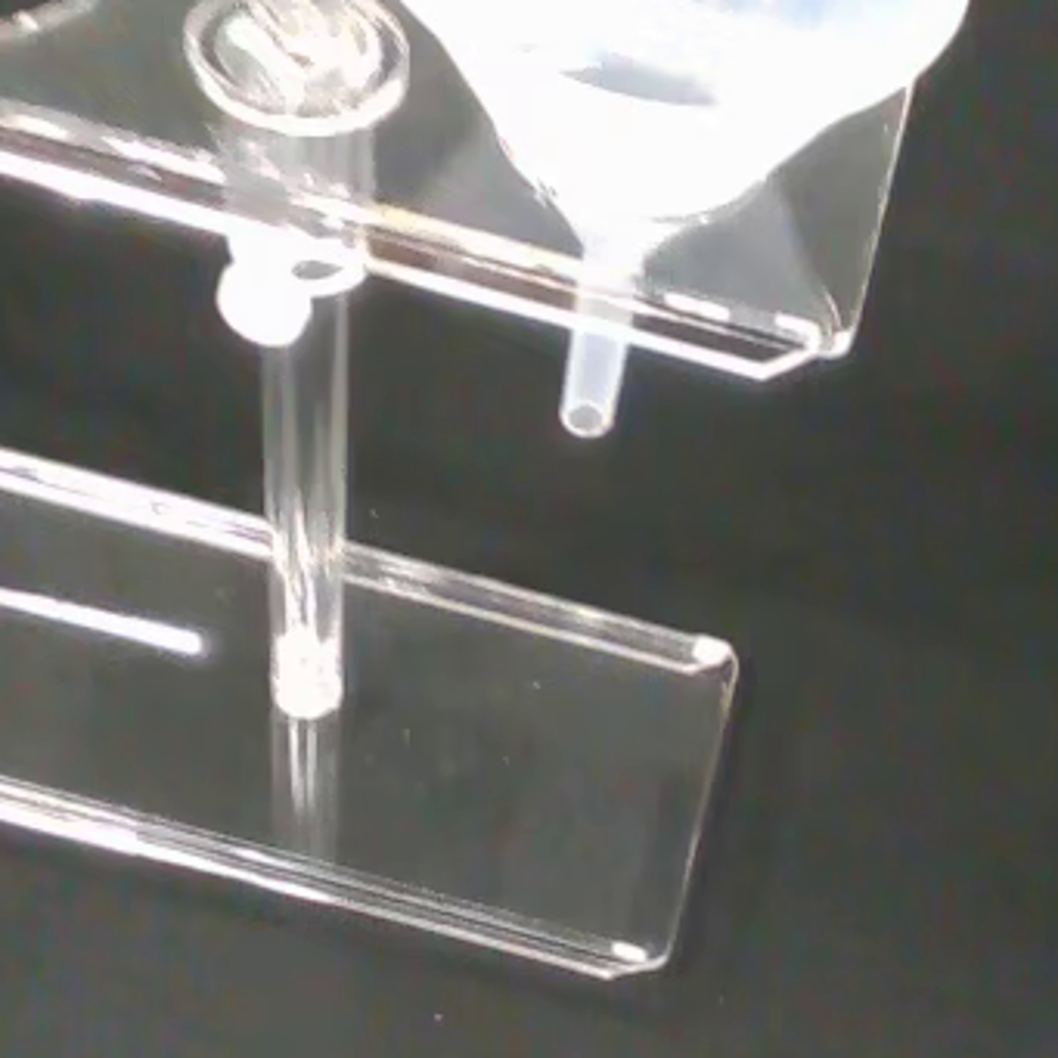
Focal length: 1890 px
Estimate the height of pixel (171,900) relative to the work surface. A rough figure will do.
It's 0 inches up.
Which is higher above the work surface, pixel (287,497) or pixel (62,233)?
It's pixel (287,497).
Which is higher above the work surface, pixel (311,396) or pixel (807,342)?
Pixel (807,342) is higher.
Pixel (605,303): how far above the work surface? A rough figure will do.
Its height is 7 inches.
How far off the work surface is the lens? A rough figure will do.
It's 15 inches up.
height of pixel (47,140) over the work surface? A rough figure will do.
Its height is 7 inches.
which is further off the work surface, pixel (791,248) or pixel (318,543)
It's pixel (791,248).
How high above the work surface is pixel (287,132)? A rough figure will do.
Its height is 7 inches.
